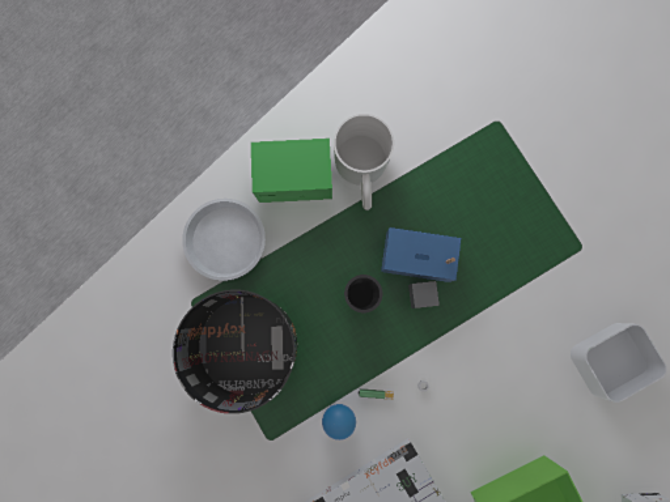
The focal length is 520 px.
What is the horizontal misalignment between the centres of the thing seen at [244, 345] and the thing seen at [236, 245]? 14 cm
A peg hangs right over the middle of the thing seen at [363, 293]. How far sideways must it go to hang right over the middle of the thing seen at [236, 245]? 19 cm
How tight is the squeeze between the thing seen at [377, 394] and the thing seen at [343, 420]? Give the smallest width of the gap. 2 cm
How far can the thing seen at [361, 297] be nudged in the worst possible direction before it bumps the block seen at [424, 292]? 4 cm
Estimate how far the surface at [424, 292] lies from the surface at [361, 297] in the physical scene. 8 cm
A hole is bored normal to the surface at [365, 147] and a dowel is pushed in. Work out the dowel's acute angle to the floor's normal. 0 deg
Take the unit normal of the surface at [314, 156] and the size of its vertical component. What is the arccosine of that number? 0 deg
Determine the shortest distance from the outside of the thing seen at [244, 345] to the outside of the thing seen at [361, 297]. 7 cm
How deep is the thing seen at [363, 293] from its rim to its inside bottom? 6 cm
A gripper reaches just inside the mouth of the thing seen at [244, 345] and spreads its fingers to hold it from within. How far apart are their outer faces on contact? 13 cm
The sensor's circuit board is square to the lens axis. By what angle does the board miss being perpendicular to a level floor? 83 deg
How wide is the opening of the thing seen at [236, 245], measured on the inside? 10 cm
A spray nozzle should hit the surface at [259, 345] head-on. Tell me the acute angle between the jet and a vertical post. 0 deg
